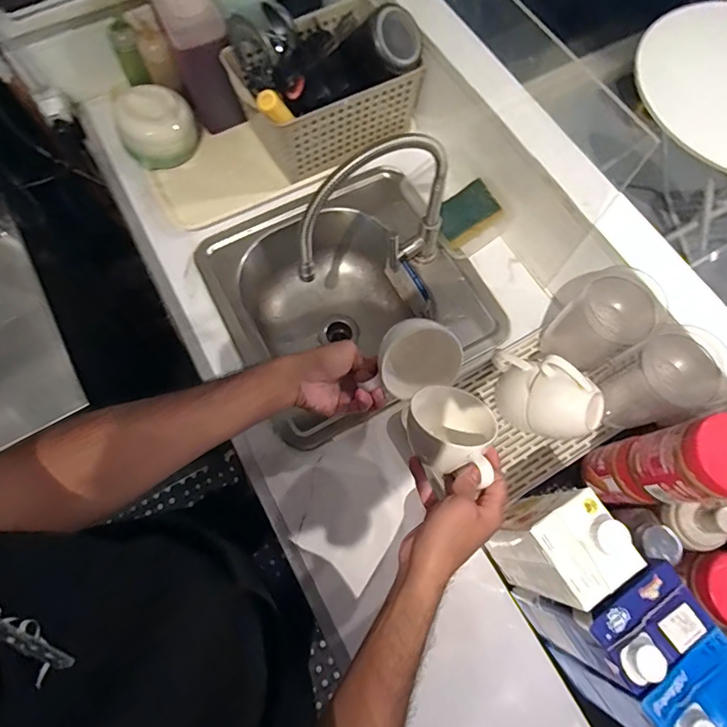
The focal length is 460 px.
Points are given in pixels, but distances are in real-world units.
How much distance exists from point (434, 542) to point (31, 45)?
34.20 inches

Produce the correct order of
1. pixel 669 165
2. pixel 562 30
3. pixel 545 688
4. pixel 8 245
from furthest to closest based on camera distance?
pixel 562 30 > pixel 669 165 > pixel 8 245 > pixel 545 688

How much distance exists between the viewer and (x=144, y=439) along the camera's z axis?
0.406 m

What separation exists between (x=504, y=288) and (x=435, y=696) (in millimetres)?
539

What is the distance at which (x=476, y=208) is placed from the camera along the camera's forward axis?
0.690 m

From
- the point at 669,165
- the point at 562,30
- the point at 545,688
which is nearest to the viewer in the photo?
the point at 545,688

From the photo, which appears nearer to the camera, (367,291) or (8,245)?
(8,245)

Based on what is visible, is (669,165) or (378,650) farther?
(669,165)

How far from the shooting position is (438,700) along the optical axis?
54.0 centimetres

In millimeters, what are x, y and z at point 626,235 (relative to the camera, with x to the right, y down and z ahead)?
(319, -155, 546)

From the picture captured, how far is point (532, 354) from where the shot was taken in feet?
2.143

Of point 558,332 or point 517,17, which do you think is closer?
point 558,332

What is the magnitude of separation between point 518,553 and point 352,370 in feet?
0.963

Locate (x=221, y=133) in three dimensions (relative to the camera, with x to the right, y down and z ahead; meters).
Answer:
(-0.241, -0.393, 0.779)

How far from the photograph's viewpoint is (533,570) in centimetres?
53.5

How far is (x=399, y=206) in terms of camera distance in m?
0.735

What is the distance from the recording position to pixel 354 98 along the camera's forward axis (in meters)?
0.650

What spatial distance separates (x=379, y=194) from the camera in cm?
73.9

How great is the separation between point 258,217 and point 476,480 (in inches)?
20.60

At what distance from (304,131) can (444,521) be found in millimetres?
558

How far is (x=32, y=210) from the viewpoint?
2.417 ft

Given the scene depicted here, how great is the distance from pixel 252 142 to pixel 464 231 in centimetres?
39.1

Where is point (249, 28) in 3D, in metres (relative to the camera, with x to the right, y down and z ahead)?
(-0.160, -0.474, 0.639)
